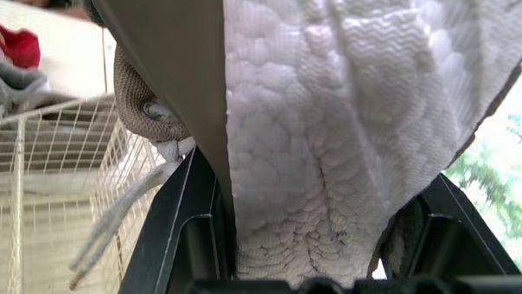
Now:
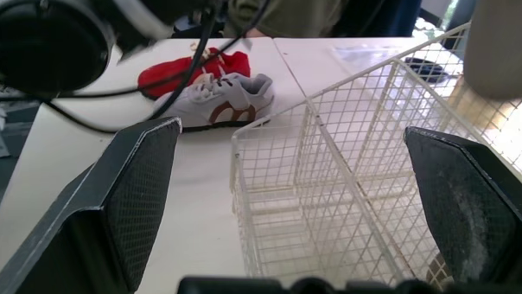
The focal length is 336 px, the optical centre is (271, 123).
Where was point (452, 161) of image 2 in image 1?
on the gripper
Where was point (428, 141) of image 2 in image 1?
on the gripper
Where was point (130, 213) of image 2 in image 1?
on the gripper
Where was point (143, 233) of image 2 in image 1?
on the gripper
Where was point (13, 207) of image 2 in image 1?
out of view
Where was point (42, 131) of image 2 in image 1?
out of view
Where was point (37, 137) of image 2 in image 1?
out of view
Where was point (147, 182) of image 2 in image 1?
on the gripper
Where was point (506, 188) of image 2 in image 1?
on the gripper
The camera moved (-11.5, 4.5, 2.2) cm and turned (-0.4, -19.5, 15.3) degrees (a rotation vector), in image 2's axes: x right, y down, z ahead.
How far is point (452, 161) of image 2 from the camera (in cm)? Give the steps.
Match in image 1: it moves with the camera, so can't triangulate
Estimated depth ≈ 7.7 cm
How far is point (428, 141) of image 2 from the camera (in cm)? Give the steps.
Match in image 1: it moves with the camera, so can't triangulate
Estimated depth ≈ 8.9 cm
